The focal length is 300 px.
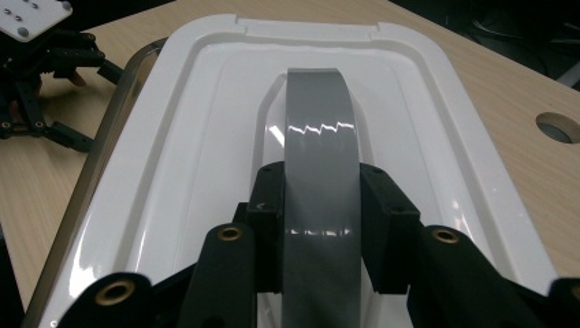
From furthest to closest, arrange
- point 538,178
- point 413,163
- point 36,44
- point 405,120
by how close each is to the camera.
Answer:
point 538,178
point 36,44
point 405,120
point 413,163

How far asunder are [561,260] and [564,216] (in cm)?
4.8

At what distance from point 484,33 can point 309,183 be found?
2115 millimetres

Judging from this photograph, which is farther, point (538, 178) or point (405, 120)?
point (538, 178)

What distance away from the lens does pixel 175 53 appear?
0.541ft

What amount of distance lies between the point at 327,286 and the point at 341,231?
0.01 m

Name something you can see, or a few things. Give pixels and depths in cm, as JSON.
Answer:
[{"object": "grey arched handle", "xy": [319, 170], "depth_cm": 8.4}]

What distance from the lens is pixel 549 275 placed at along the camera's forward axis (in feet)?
0.28

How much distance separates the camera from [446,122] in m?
0.14

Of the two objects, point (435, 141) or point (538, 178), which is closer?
point (435, 141)

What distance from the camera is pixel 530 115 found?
35.2 cm

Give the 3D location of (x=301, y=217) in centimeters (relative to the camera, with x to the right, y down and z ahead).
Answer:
(0.3, 1.5, 8.0)

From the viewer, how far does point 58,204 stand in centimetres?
27.5

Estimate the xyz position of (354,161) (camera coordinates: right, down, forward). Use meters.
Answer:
(0.019, -0.001, 0.085)

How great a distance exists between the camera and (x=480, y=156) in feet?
0.40

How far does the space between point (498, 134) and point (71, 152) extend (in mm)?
466

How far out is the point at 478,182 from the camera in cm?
10.8

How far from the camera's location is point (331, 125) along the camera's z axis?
9.0cm
